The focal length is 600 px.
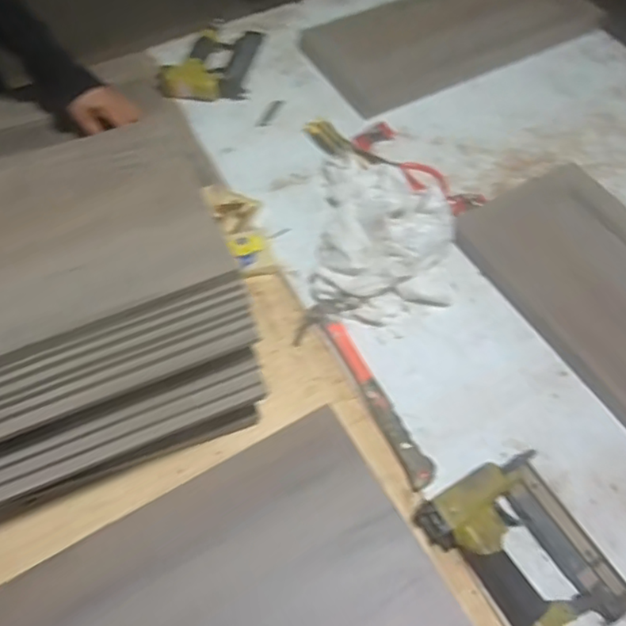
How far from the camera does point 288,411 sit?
28.67 inches

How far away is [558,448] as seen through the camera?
0.702m

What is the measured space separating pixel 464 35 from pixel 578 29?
255mm

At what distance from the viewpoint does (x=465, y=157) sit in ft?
3.247

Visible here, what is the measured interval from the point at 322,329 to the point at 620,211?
462mm

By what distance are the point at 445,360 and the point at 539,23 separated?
0.777 metres

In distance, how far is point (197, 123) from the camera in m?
1.056

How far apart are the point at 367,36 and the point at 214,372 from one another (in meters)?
0.734

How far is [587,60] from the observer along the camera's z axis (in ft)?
3.771

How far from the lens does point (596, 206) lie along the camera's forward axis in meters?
0.856

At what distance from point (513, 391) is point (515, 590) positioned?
0.757 ft

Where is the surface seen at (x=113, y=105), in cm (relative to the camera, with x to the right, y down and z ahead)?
(-32.1, -33.4, 97.1)

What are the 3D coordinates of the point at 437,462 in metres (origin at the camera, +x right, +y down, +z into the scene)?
(0.144, 0.172, 0.690)

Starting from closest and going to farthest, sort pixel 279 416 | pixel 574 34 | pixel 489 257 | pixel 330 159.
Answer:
1. pixel 279 416
2. pixel 489 257
3. pixel 330 159
4. pixel 574 34

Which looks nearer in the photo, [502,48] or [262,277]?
[262,277]

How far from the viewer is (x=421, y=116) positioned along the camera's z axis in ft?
3.324

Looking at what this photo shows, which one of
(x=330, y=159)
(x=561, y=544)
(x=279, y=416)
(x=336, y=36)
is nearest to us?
(x=561, y=544)

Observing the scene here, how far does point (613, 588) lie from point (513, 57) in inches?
37.63

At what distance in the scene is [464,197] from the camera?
0.907 meters

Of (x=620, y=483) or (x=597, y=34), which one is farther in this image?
(x=597, y=34)

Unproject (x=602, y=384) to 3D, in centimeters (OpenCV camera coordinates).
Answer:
(35.9, 8.9, 73.3)

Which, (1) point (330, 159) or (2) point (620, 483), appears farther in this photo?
(1) point (330, 159)

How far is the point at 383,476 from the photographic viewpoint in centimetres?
68.5
